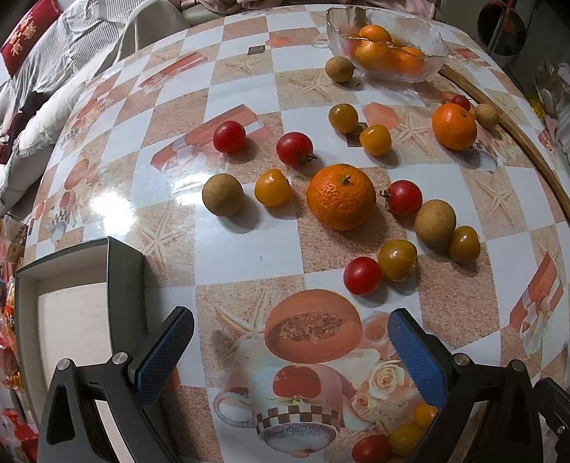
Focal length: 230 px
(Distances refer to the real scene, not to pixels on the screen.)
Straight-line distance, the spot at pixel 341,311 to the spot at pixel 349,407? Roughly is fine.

6 centimeters

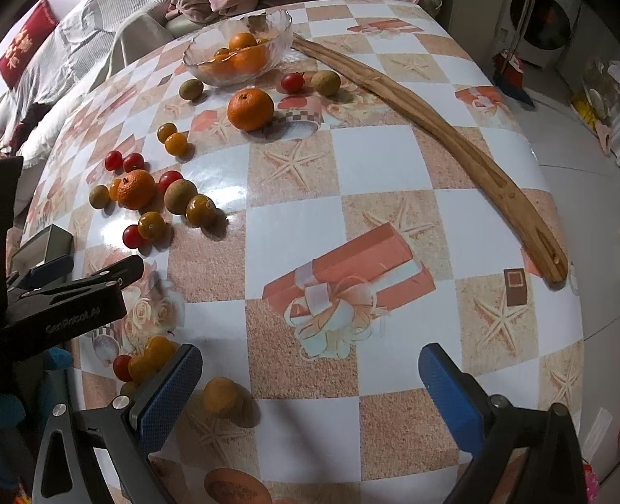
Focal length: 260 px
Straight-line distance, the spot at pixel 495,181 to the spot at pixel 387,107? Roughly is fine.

11 centimeters

